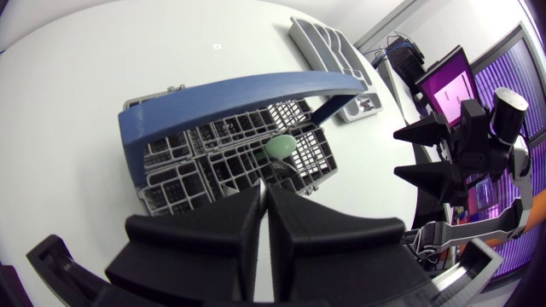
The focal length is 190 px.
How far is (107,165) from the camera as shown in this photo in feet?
0.686

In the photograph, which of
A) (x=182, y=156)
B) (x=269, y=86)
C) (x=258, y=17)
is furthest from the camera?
(x=258, y=17)

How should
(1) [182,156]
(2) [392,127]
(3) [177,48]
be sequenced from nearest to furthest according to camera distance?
(1) [182,156] → (3) [177,48] → (2) [392,127]

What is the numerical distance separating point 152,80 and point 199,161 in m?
0.226

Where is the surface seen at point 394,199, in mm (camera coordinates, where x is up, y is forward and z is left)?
(-190, 490, -408)

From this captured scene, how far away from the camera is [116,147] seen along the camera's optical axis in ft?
0.739

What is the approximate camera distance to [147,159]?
14.1 centimetres

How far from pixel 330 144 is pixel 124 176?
41.1cm

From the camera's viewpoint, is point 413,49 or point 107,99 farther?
point 413,49

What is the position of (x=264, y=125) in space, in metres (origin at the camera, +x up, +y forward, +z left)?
(0.014, 0.209, 0.001)

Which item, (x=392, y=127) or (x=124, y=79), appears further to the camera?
(x=392, y=127)

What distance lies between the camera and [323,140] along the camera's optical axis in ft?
0.814

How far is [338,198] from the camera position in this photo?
37.9 cm

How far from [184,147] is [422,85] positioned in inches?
52.38

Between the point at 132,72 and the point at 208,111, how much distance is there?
12.24 inches

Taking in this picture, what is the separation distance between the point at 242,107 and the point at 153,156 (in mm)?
104

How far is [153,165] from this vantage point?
140 millimetres

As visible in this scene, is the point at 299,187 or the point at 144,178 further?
the point at 299,187

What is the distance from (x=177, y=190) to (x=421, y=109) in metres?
1.558

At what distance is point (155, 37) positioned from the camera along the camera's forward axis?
12.81 inches

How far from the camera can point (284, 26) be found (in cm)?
56.2

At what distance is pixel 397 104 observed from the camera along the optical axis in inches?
34.64

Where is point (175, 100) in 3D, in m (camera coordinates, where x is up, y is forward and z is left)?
(0.017, 0.077, 0.039)
